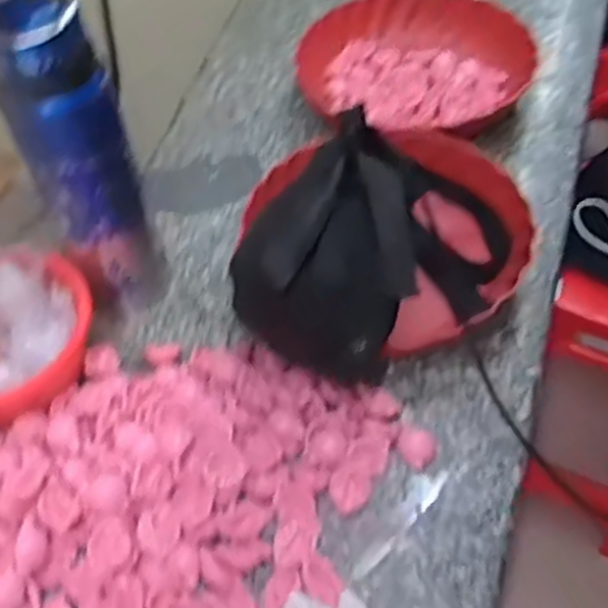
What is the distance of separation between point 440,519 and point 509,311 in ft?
0.63

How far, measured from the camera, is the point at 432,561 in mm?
521

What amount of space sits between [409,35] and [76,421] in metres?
0.59

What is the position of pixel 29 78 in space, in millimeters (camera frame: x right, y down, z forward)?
(-176, -144, 478)

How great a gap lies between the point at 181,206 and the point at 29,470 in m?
0.31

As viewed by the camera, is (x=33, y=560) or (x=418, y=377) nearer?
(x=33, y=560)

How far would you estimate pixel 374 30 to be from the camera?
2.917 feet

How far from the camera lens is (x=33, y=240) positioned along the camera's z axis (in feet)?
2.50

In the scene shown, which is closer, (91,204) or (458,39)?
(91,204)

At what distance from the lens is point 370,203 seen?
0.56 meters

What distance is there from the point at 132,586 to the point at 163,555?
28mm

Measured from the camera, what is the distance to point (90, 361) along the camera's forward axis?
0.63 metres

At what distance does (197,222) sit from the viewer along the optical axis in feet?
2.43

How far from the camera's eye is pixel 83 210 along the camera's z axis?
0.56 m

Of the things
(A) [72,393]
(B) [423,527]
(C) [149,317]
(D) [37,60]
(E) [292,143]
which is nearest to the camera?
(D) [37,60]

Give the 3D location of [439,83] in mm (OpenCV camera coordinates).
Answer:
(146, -239, 821)

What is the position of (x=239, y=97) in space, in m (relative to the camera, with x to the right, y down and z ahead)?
(-0.073, -0.234, 0.853)

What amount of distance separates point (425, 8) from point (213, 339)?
477mm

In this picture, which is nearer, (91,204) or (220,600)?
(220,600)

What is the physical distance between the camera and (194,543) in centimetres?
52.1

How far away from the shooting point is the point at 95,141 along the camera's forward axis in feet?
1.76

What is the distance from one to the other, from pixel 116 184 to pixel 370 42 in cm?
42.1

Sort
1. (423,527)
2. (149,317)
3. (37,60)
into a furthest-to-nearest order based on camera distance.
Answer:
(149,317) → (423,527) → (37,60)
